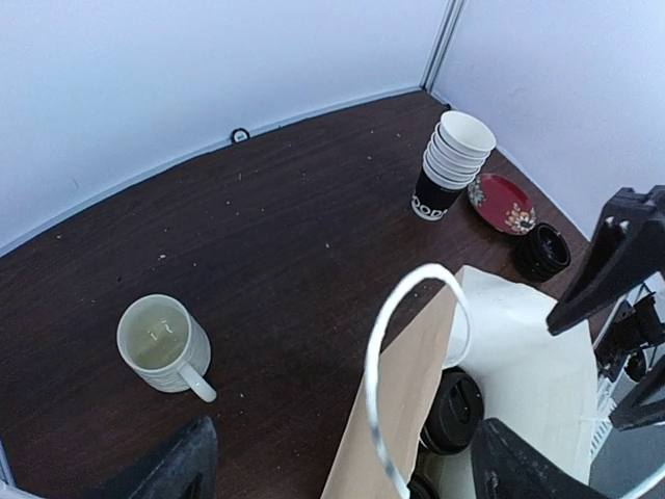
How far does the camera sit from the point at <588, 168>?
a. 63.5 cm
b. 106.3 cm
a

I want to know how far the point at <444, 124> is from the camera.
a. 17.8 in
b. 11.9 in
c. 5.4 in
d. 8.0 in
a

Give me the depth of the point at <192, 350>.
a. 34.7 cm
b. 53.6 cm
a

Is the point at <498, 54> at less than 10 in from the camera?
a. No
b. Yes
a

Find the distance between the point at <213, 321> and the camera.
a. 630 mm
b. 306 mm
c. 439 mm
c

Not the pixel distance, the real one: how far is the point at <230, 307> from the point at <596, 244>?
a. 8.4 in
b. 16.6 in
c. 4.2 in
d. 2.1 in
b

